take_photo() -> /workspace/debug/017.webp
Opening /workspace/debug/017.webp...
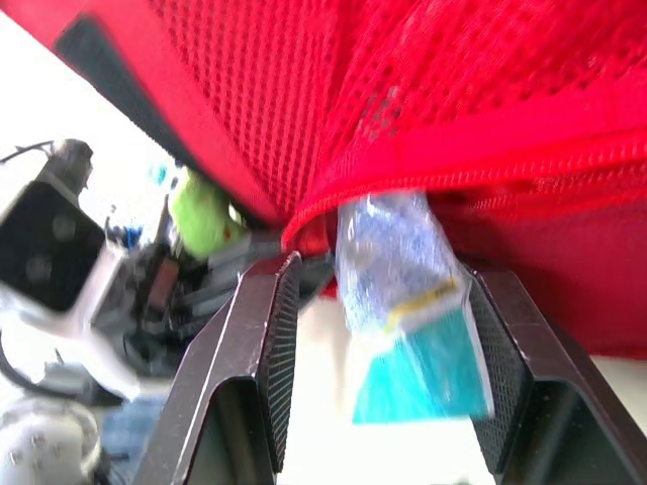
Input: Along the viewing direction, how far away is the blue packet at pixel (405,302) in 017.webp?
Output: It's about 77 mm away.
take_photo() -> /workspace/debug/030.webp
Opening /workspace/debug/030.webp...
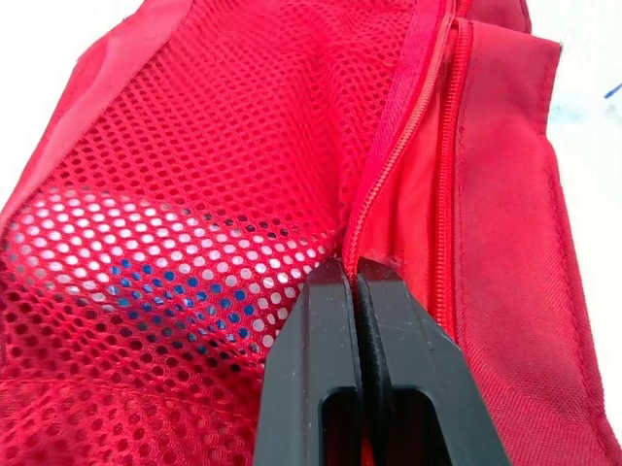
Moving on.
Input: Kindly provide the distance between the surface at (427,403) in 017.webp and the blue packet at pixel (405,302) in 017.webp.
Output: Roughly 19 mm.
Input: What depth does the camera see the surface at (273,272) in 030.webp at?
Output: The camera is 95 mm from the surface at (273,272) in 030.webp.
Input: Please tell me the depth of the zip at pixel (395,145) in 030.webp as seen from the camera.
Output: I'd estimate 106 mm.
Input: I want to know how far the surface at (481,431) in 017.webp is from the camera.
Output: The surface at (481,431) in 017.webp sits about 75 mm away.
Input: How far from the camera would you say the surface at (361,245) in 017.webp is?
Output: About 81 mm.
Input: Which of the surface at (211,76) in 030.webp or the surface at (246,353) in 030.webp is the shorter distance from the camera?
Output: The surface at (246,353) in 030.webp is in front.
